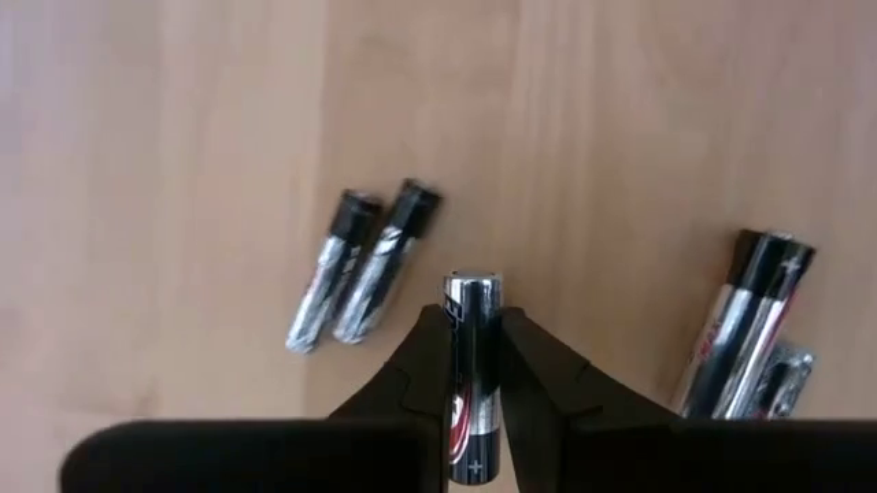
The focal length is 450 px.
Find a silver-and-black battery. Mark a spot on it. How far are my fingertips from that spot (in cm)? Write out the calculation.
Where the fingertips would meet: at (483, 328), depth ≈ 11.0 cm
Silver-and-black battery: at (358, 214), depth ≈ 10.6 cm
Ahead = object depth - fingertip depth = 10.6 - 11.0 = -0.4 cm
Right of the fingertips ≈ -3.0 cm
Down from the fingertips ≈ -2.8 cm
Distance = √(ahead² + right² + down²) = √((-0.4)² + (-3.0)² + (-2.8)²) = 4.1 cm
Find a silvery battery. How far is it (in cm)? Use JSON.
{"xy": [784, 377], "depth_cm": 9.6}
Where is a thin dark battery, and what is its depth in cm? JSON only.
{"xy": [473, 288], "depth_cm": 9.5}
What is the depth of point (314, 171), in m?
0.114
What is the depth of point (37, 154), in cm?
12.7
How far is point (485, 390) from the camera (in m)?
0.096
